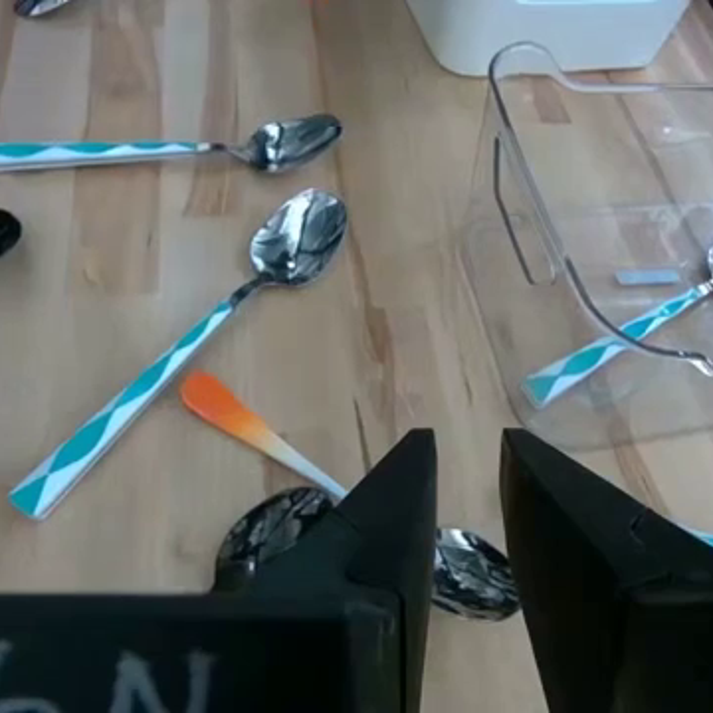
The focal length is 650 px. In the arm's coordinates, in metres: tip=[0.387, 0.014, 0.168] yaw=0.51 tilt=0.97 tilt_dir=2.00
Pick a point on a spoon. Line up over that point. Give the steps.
Spoon: at (298, 238)
Spot straight below the gripper: (391, 646)
Error right in the picture ~ -0.055 m
Error up in the picture ~ 0.181 m
Picture right, in the arm's axes = (cos(yaw), sin(yaw)) = (cos(0.51), sin(0.51)) = (0.873, 0.488)
Picture up, in the arm's axes = (-sin(yaw), cos(yaw)) = (-0.488, 0.873)
Move = error right * picture right + error up * picture up = -0.055 * (0.873, 0.488) + 0.181 * (-0.488, 0.873) = (-0.136, 0.131) m
Target = tip + move = (0.387, 0.014) + (-0.136, 0.131) = (0.251, 0.145) m
Length of the move = sqrt((-0.136)**2 + 0.131**2) = 0.189 m
Lined up before moving (within 0.02 m)? 0.189 >= 0.02, so no
